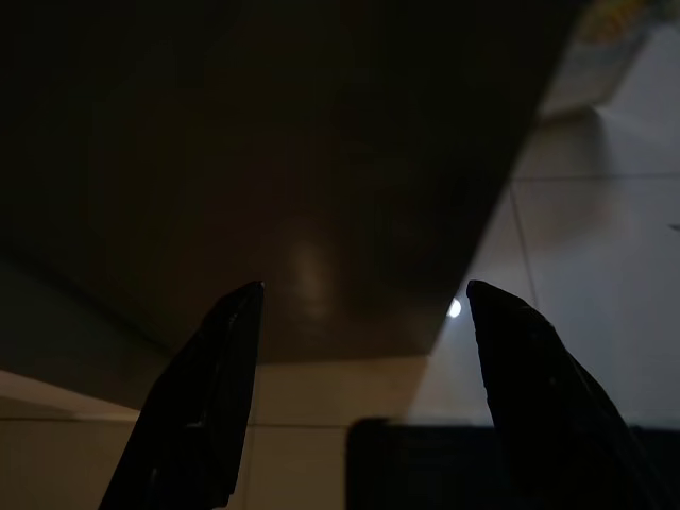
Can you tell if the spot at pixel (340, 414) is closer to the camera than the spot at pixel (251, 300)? No.
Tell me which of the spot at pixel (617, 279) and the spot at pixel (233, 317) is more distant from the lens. The spot at pixel (617, 279).
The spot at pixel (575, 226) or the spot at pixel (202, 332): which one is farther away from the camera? The spot at pixel (575, 226).
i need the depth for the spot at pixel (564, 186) 40 in.
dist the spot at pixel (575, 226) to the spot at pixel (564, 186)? 4 in.
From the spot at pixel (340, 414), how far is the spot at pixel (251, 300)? 30 in.
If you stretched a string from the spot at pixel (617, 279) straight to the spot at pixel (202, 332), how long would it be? 40 in.
